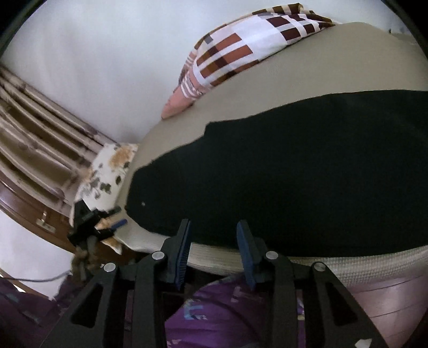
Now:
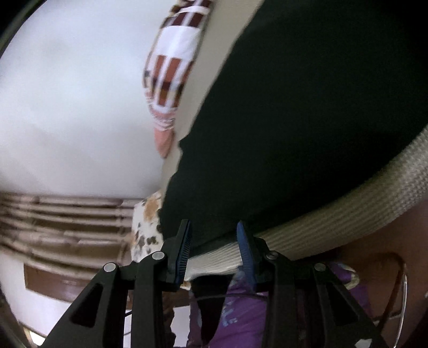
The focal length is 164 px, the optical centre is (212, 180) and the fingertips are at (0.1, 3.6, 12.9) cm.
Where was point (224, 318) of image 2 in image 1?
[188, 311]
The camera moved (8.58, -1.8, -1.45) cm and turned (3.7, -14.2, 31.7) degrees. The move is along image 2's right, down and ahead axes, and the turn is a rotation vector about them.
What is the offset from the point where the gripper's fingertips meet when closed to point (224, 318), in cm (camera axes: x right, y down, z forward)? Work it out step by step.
In image 1: (188, 311)
Lens distortion: too large to triangulate
Estimated depth ~ 15.5 cm
Right of the camera ~ 1.6 cm
Down from the camera ~ 17.8 cm
From the fingertips = (right, down, depth) - fingertips = (1.6, 17.8, 15.5) - (0.1, 3.6, 12.9) = (1.5, 14.2, 2.6) cm
Between the fingers? no
